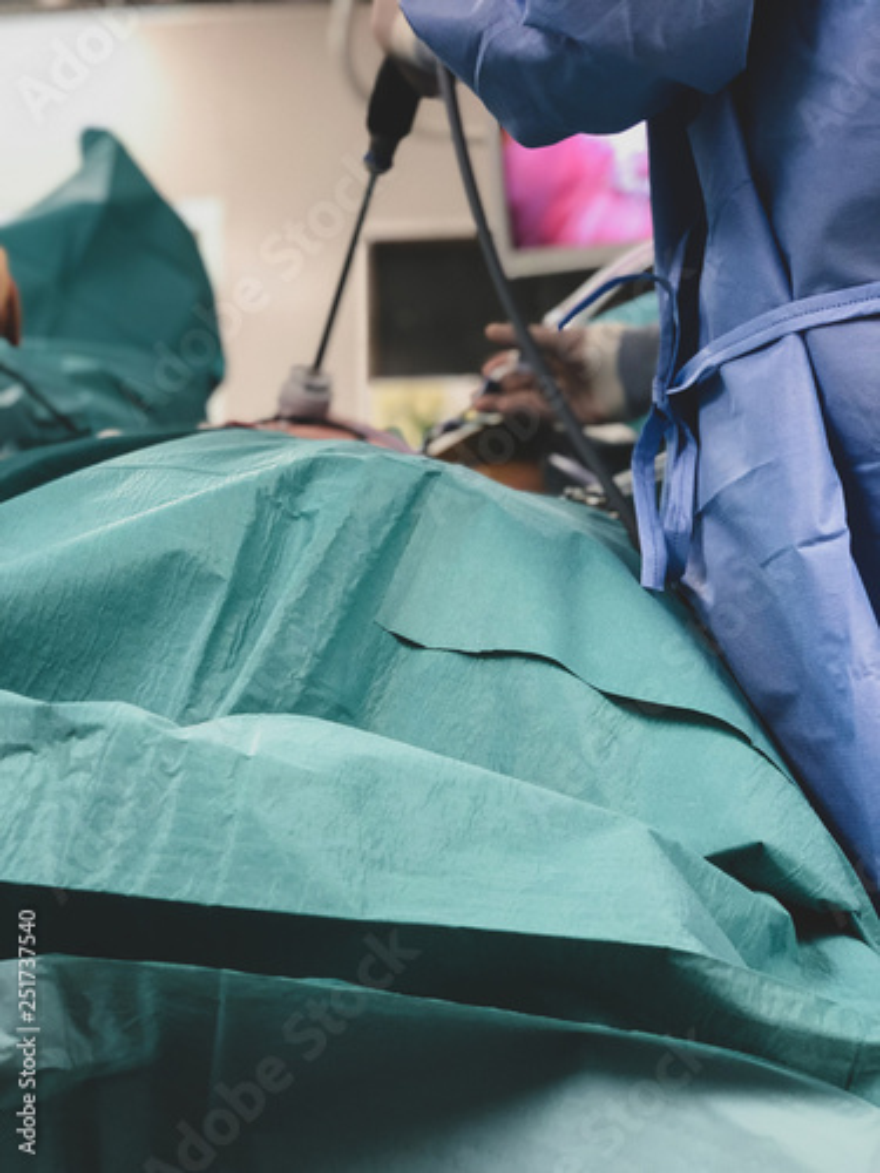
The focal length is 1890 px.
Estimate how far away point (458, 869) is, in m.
1.128
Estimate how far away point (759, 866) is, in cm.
123.1
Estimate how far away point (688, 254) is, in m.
1.420
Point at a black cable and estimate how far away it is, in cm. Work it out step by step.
Location: (517, 315)
Opposite edges: (437, 66), (634, 545)
Apparent size = √((634 - 437)² + (545 - 66)²) = 518 px
Real size ≈ 42.0 cm
Depth = focal length × real size / apparent size = 1890 × 42.0 / 518 = 153.2 cm
